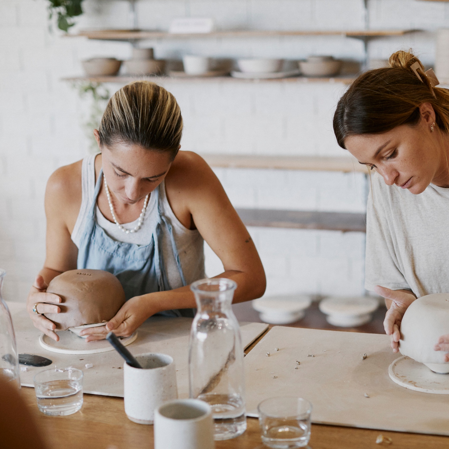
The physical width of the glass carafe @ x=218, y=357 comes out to 0.08 m.
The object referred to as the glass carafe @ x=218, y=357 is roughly 0.25 m long.
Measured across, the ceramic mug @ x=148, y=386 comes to 0.09 m.
